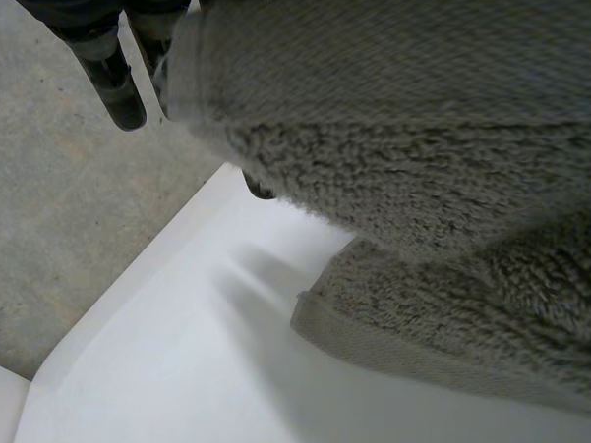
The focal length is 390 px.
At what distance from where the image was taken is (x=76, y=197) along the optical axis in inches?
18.92

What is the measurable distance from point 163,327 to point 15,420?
226 mm

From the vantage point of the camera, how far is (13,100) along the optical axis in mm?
438

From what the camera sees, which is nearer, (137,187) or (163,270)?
(163,270)

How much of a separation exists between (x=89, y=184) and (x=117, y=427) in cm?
32.1

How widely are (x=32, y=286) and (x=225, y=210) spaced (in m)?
0.272

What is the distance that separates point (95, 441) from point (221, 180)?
0.322 metres

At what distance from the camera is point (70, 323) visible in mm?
497

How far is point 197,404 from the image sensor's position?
0.232 meters

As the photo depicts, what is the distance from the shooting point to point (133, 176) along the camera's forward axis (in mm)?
508

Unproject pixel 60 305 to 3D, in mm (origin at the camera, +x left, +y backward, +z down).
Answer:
(304, -490, 109)

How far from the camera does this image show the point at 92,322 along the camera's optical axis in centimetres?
45.7

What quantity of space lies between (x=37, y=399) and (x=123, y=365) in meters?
0.164

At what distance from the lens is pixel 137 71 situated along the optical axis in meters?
0.488

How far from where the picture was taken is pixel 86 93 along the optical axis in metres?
0.470

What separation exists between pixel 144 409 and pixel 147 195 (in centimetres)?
31.8

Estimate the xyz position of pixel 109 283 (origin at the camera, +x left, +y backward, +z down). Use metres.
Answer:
(0.249, -0.512, 0.083)

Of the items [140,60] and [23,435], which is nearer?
[23,435]

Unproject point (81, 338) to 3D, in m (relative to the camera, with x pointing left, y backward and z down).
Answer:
(0.253, -0.447, 0.138)

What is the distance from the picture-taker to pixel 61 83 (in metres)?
0.457

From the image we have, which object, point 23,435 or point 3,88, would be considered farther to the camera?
point 3,88
